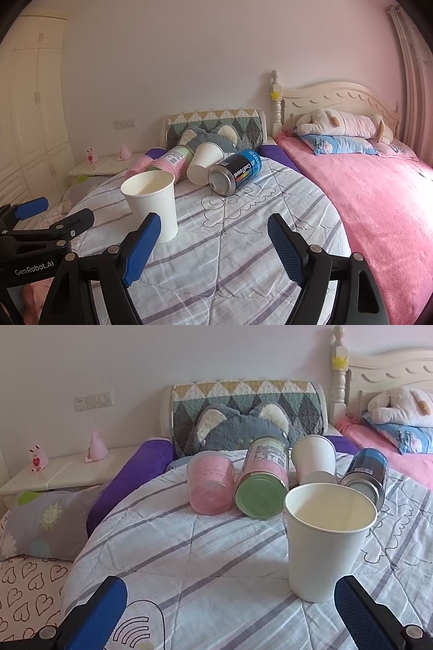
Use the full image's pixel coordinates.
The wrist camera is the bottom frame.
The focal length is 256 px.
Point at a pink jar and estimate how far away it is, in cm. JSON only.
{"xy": [211, 483], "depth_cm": 30.4}
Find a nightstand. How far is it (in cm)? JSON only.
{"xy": [69, 475], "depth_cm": 109.8}
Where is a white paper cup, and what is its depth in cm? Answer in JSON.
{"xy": [325, 539], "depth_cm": 16.1}
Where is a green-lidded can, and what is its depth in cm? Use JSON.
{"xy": [263, 483], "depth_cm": 29.1}
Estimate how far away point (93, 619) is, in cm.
7.7
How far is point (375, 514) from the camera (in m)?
0.167
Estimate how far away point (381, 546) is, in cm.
25.4
